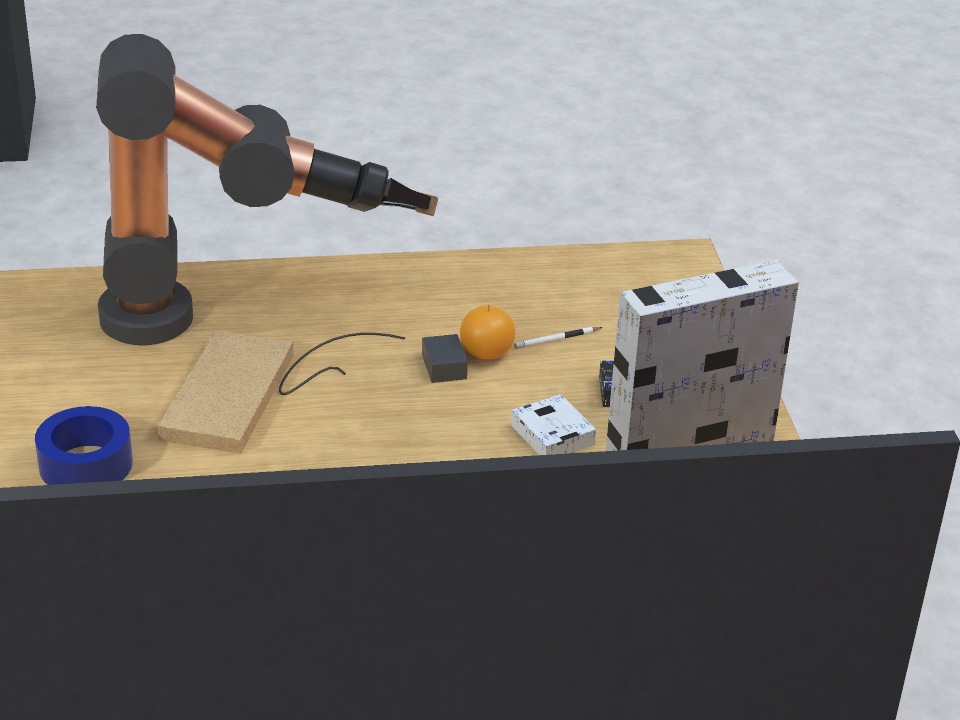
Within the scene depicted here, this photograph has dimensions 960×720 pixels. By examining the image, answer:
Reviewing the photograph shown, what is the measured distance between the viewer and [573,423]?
2337 millimetres

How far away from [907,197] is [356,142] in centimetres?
127.5

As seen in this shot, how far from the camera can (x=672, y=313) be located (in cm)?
211.0

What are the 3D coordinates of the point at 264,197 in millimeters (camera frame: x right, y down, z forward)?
(-285, -215, 2418)

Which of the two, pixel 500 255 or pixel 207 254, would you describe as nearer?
pixel 500 255

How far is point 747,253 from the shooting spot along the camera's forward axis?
12.930 ft

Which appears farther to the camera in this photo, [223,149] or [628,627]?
[223,149]

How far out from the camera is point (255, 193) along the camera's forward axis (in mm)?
2412

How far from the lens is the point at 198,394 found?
2366 mm

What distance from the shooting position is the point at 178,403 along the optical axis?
7.708ft

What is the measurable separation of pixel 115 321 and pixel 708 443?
821 mm

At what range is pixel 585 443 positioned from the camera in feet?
7.65

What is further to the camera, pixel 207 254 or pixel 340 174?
pixel 207 254

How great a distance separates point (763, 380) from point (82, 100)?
262.2 centimetres

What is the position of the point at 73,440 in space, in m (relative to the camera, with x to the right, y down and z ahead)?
(-0.511, 0.101, 2.298)

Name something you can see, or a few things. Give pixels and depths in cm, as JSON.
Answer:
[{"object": "pen", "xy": [555, 337], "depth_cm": 252.6}]

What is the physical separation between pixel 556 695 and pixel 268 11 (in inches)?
125.74

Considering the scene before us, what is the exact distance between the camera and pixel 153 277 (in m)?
2.44
